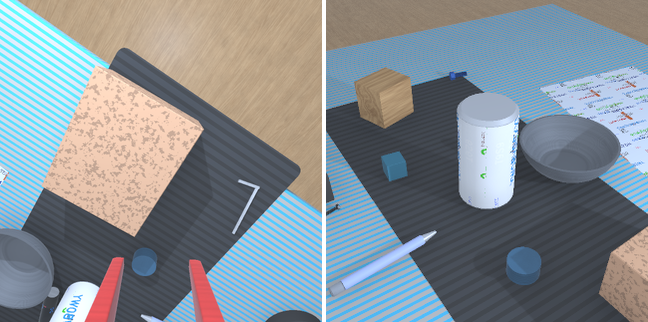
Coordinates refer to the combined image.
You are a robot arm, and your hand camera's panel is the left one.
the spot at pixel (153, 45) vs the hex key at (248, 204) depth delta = 81 centimeters
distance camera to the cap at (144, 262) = 33 centimeters
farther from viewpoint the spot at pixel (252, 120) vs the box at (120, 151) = the spot at pixel (252, 120)
